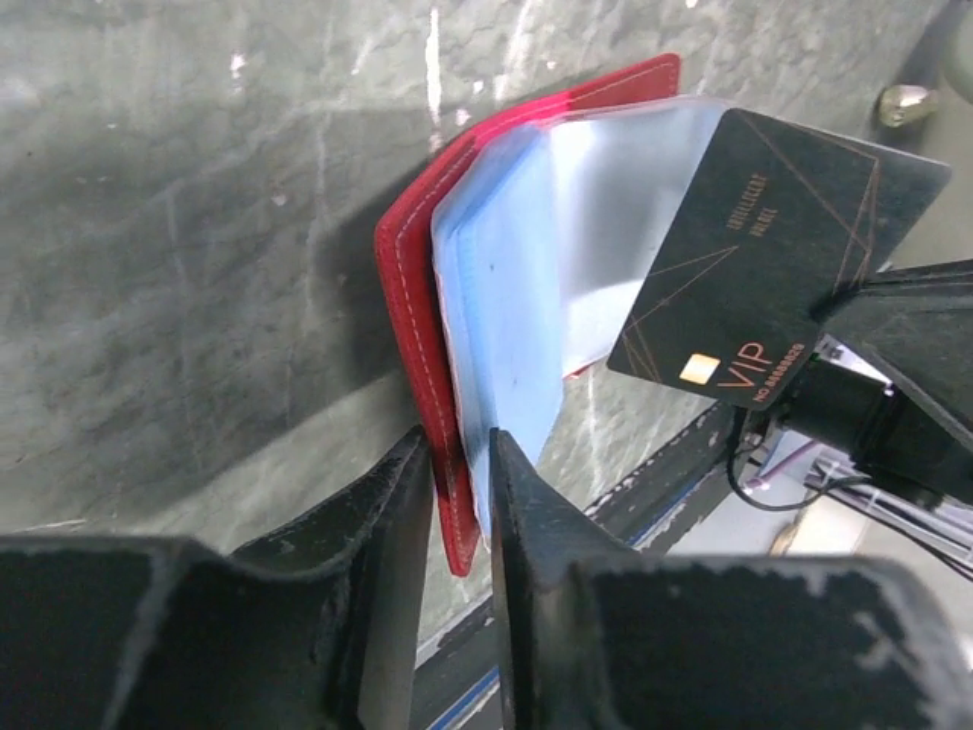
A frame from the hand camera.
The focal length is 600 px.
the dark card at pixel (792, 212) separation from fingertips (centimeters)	10
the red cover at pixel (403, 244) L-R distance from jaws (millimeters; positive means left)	18
